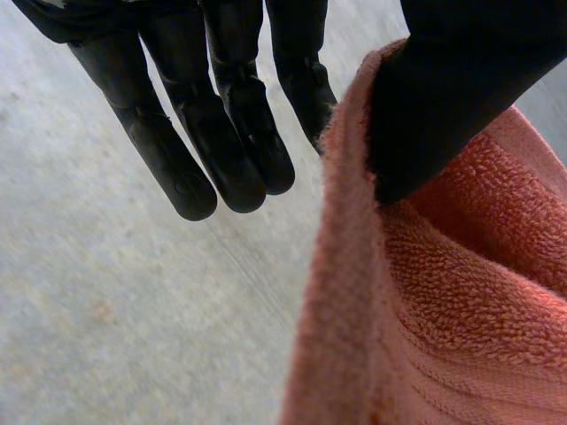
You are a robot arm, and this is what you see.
From the lens, pixel (73, 57) is about 63.1 cm away.
The estimated distance from pixel (73, 57) to pixel (231, 223) is 42.2 cm.
The z-distance from the camera to pixel (106, 305) is 60.1 cm.
distance from pixel (42, 279) to pixel (96, 287) is roughly 8.3 cm
In this image, pixel (284, 333) is behind pixel (96, 287) by roughly 11.3 cm.
The depth at pixel (42, 279) is 57.3 cm.
Pixel (231, 223) has a depth from the camera of 70.1 cm.
